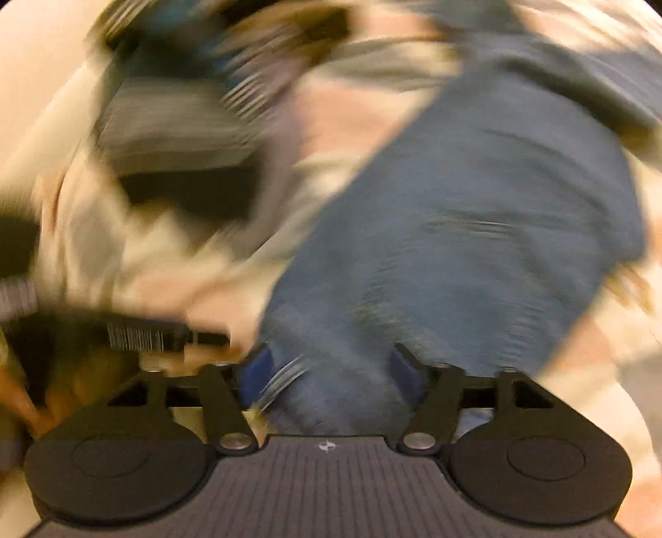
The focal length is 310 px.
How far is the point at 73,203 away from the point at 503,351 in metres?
0.59

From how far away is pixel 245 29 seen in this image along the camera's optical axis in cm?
25.2

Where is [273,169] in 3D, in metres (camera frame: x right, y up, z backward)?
(-0.057, 0.112, -0.287)

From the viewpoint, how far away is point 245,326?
0.861 ft

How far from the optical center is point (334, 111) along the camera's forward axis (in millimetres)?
301

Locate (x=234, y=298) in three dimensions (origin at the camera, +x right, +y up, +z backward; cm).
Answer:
(-8.8, -1.3, -27.1)

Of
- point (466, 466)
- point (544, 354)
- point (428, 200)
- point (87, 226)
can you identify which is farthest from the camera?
point (87, 226)

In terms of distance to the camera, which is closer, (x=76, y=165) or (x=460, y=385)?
(x=460, y=385)

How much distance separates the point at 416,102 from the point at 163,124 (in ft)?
0.87

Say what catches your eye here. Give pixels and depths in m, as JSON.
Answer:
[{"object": "jeans", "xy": [476, 215], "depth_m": 0.207}]

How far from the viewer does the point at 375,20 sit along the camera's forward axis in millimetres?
346

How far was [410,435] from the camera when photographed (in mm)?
63

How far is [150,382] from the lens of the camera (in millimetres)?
82

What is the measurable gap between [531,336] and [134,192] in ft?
1.33

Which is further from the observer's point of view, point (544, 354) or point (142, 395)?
point (544, 354)

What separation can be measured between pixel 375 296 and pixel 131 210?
30.0 centimetres

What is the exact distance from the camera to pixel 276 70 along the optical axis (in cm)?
28.4

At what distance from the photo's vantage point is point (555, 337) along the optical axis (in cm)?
17.5
